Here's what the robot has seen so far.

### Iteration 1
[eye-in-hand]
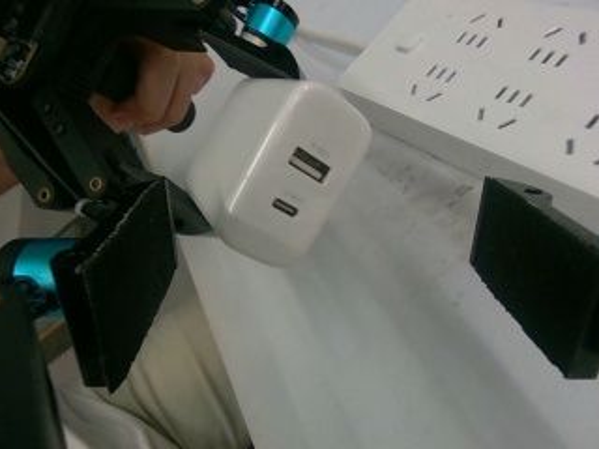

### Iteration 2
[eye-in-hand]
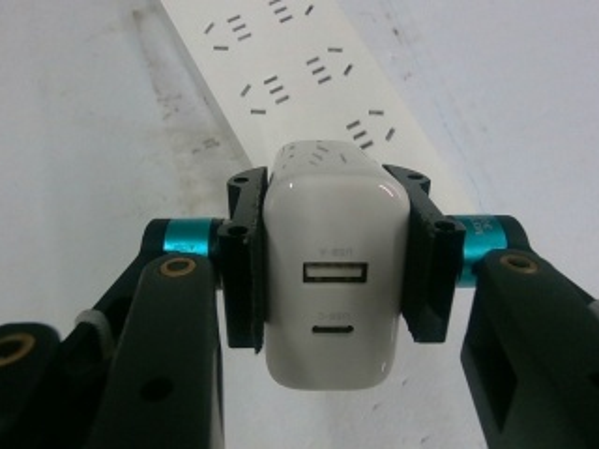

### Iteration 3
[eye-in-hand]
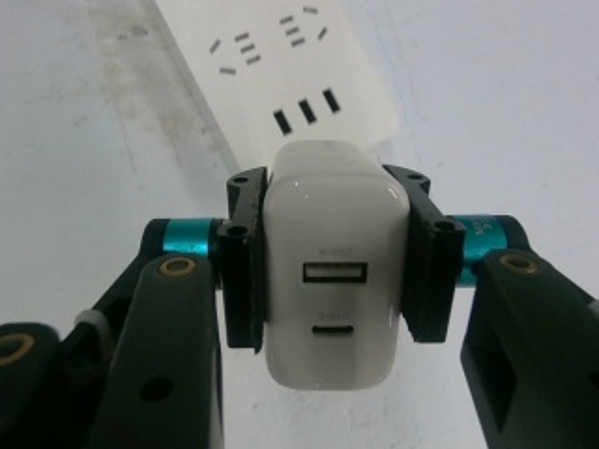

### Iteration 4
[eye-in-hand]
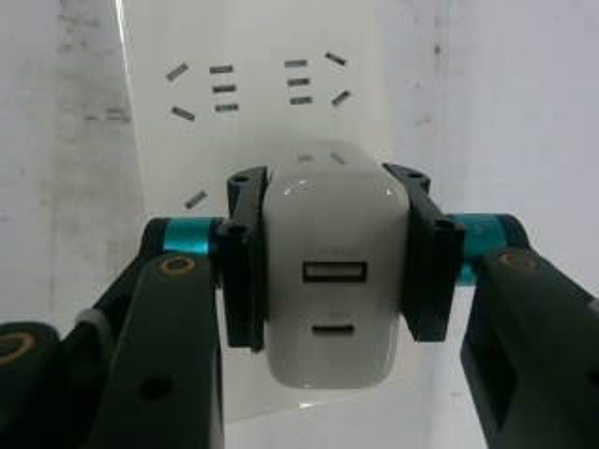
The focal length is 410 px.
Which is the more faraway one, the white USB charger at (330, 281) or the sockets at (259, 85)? The sockets
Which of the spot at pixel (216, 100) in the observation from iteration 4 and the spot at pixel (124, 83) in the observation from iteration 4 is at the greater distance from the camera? The spot at pixel (124, 83) in the observation from iteration 4
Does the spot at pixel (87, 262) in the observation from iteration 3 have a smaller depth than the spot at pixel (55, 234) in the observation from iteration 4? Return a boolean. False
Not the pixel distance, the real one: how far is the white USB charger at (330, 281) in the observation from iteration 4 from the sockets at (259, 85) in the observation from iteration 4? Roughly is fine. 0.08 meters
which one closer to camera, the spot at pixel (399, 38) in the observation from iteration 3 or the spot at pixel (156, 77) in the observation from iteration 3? The spot at pixel (156, 77) in the observation from iteration 3
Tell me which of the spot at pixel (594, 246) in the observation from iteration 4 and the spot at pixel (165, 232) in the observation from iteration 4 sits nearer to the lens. The spot at pixel (165, 232) in the observation from iteration 4
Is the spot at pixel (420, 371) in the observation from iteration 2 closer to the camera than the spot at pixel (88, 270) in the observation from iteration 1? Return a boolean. False
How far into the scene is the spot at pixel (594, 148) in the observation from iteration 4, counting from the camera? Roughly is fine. 0.20 meters
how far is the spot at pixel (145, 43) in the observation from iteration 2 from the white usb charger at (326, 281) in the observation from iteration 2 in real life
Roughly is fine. 0.22 meters
